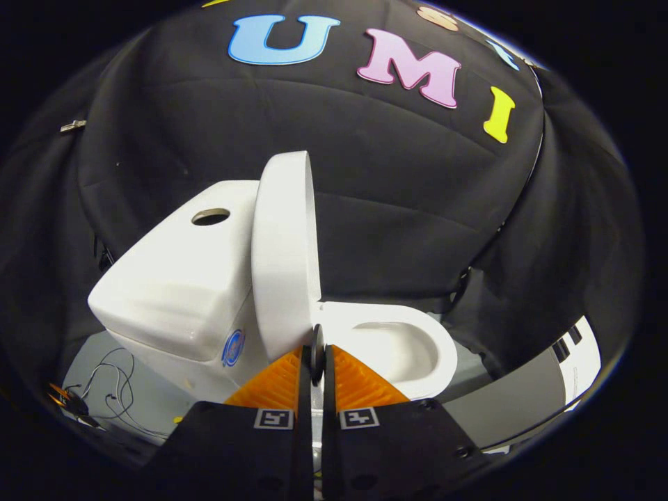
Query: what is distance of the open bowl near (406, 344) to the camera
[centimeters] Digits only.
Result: 57.0
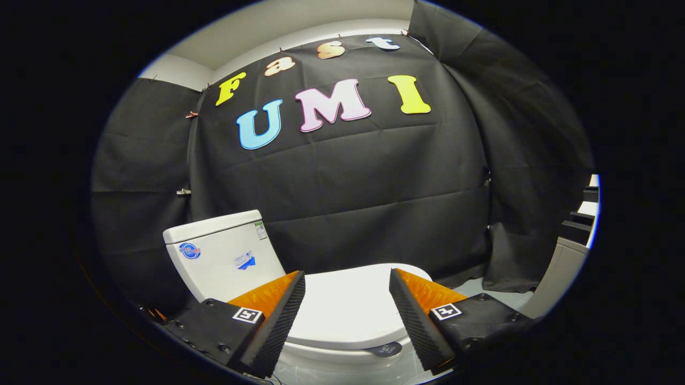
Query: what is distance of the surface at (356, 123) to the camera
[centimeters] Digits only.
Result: 76.5
